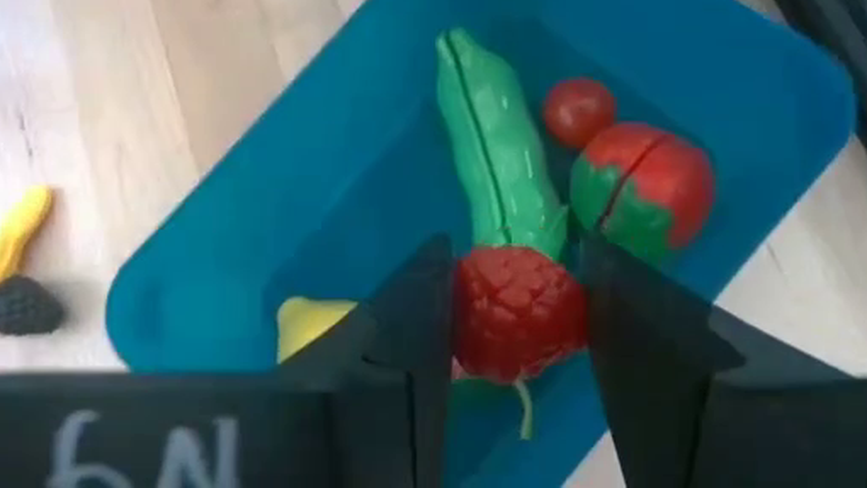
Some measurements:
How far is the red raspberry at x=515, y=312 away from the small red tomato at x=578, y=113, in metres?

Around 0.118 m.

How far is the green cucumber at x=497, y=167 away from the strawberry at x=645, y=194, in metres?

Around 0.048 m.

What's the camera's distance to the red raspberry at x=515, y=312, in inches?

The depth is 3.7 in.

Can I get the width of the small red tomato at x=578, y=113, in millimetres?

It measures about 26 mm.

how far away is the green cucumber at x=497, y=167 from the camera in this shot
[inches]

I'd say 7.4 in.

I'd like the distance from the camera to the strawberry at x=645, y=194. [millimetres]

The camera is 175 mm from the strawberry at x=645, y=194.

